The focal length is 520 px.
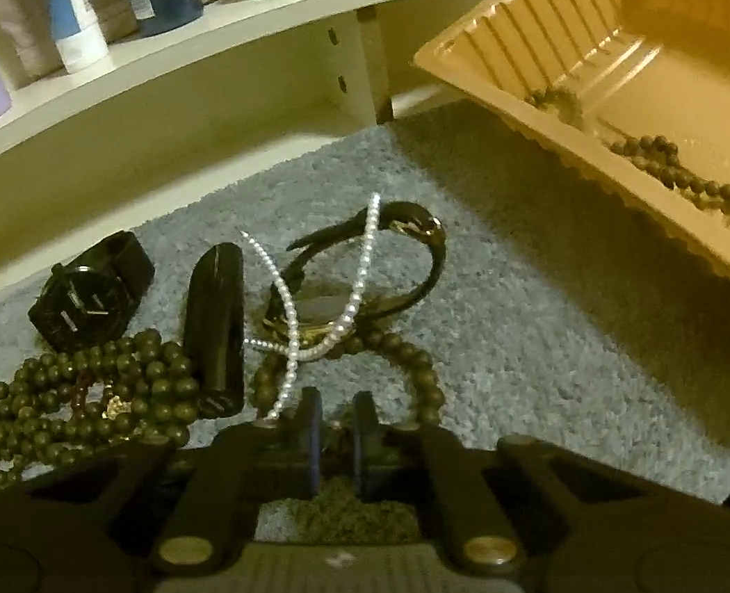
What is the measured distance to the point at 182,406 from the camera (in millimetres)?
161

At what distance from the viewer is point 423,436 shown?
0.10 meters

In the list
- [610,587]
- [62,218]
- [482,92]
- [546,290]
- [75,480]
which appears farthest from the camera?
[62,218]

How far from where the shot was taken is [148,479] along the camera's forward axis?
0.252 ft

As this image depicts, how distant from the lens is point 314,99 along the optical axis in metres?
0.36

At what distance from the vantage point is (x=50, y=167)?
30.3cm

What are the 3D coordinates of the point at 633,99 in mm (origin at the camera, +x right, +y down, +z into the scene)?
(155, -111, 253)

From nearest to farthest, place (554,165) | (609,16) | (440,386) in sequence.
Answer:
(440,386), (554,165), (609,16)

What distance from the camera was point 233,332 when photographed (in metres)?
0.19

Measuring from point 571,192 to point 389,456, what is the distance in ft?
0.60

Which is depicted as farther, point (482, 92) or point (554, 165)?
point (554, 165)

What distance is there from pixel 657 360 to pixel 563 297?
0.148 ft

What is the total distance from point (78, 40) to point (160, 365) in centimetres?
19.0

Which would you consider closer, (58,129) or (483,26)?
(483,26)

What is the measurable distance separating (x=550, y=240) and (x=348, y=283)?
89 millimetres

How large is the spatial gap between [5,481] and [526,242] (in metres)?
0.24

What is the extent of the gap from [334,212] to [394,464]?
0.569ft

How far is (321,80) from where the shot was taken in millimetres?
348

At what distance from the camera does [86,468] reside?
0.247ft

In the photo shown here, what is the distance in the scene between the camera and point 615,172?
6.70 inches

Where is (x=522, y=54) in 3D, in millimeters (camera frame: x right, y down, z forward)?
(95, -143, 276)

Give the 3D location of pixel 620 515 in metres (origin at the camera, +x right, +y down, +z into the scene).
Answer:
(0.037, 0.032, 0.064)

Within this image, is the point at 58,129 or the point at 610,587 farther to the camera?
the point at 58,129
